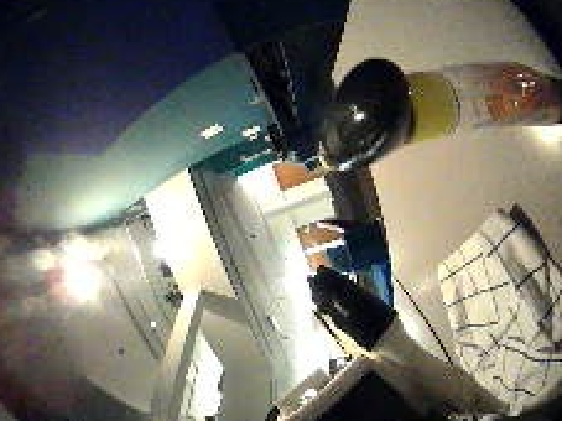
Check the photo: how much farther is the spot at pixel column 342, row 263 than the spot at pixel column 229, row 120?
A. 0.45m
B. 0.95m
B
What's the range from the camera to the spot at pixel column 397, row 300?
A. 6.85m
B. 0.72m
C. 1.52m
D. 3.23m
B
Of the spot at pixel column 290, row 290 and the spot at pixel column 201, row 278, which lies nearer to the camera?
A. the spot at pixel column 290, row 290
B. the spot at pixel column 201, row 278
B
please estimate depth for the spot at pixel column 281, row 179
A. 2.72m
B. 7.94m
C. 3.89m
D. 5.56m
D
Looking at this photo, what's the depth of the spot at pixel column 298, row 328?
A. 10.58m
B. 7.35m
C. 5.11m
C
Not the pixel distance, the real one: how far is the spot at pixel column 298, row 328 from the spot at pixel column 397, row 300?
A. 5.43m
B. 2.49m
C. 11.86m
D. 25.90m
A
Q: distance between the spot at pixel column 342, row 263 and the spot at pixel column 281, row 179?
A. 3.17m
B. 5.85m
A
